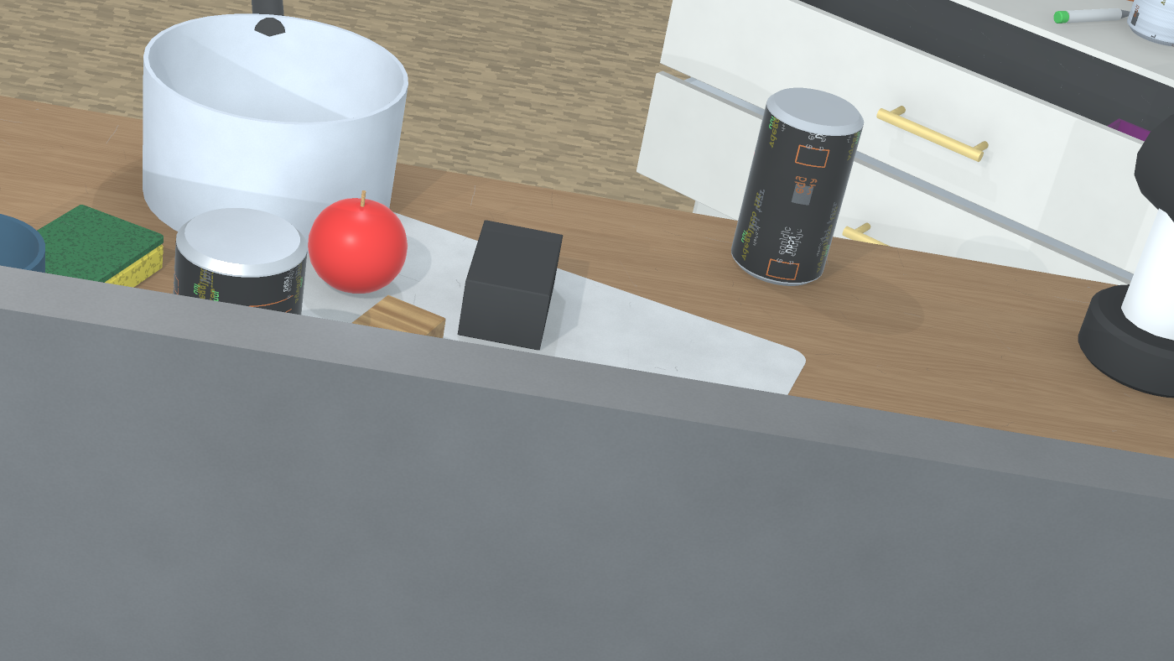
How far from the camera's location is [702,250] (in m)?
1.216

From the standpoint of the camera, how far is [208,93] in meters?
1.204

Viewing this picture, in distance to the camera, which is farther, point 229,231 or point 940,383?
point 940,383

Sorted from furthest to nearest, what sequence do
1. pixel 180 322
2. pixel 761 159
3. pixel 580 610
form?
pixel 761 159, pixel 580 610, pixel 180 322

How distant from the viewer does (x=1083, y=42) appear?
1.792m

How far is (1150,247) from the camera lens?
113.7 cm

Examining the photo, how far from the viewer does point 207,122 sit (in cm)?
106.4

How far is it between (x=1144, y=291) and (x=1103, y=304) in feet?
0.114

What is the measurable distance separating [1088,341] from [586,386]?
0.792 metres

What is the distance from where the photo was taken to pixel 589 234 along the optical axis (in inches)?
47.56

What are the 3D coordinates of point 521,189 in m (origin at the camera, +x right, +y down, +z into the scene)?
(-0.047, -0.101, 1.248)

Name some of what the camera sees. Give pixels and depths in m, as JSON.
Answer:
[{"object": "box", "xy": [510, 285], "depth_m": 1.049}, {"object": "pot", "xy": [271, 86], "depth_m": 1.222}]

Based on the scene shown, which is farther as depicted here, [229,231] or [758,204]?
[758,204]

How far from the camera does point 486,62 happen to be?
318.8cm

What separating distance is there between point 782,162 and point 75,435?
750 millimetres

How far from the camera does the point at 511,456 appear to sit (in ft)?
1.488

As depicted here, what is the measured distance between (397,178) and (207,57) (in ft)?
0.507

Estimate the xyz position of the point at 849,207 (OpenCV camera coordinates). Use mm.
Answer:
(275, -128, 1813)
